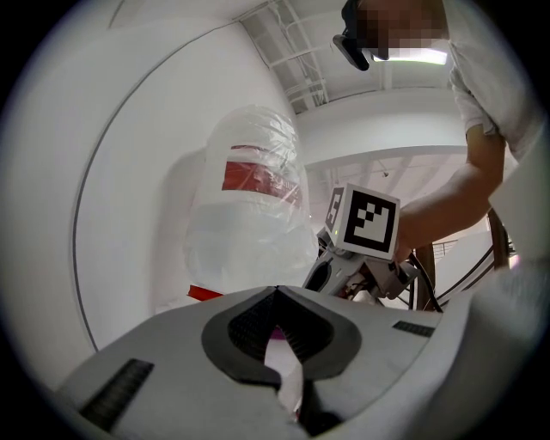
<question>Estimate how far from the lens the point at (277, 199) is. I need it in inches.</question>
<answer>In this image, the depth of the point at (277, 199) is roughly 8.7 in.</answer>
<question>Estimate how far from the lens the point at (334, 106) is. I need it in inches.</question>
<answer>In this image, the depth of the point at (334, 106) is roughly 67.3 in.</answer>
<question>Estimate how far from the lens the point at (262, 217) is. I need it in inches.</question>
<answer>In this image, the depth of the point at (262, 217) is roughly 7.9 in.</answer>
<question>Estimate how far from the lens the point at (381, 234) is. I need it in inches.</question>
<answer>In this image, the depth of the point at (381, 234) is roughly 4.1 in.</answer>
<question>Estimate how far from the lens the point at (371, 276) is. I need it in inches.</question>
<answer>In this image, the depth of the point at (371, 276) is roughly 4.5 in.</answer>
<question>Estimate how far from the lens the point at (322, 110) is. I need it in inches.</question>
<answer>In this image, the depth of the point at (322, 110) is roughly 71.2 in.</answer>
